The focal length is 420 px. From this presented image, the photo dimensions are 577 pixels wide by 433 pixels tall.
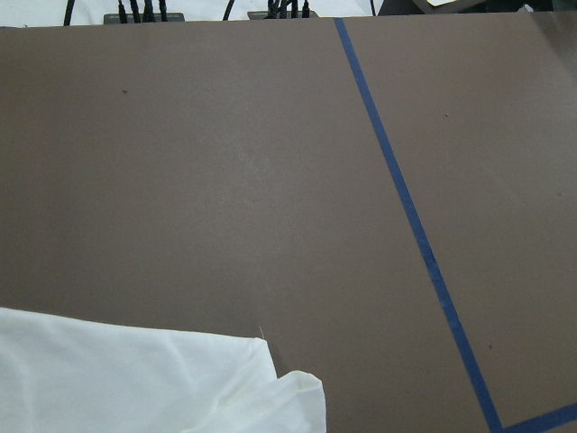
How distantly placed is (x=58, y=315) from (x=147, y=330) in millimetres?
57

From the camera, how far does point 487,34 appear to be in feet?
1.534

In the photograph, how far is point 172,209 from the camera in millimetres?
311

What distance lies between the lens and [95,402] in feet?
0.810

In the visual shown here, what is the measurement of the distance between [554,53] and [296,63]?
12.19 inches

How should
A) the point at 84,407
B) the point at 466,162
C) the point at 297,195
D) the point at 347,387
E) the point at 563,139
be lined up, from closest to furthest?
the point at 84,407
the point at 347,387
the point at 297,195
the point at 466,162
the point at 563,139

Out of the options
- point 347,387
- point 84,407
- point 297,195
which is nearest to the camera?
point 84,407

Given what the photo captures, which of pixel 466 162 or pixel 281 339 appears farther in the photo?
pixel 466 162

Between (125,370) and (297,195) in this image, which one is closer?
(125,370)

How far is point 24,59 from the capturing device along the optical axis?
0.346 m

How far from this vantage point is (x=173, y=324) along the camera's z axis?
27.6cm

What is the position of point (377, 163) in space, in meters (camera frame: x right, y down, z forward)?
(0.076, -0.045, 0.363)

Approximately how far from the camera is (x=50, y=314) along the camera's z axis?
0.873ft

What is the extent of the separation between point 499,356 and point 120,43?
403 mm

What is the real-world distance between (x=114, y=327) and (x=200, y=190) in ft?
0.376

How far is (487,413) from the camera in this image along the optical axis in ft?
0.938

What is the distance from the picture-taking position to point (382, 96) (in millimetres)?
398

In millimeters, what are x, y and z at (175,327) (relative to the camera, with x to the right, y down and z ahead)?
(-75, 74, 275)

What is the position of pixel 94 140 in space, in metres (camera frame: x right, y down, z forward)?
(-0.152, -0.058, 0.325)

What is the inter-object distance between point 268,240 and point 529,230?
228 mm

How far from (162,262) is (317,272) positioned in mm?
112

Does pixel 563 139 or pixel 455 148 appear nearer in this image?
pixel 455 148

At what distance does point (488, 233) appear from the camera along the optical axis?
0.351 meters
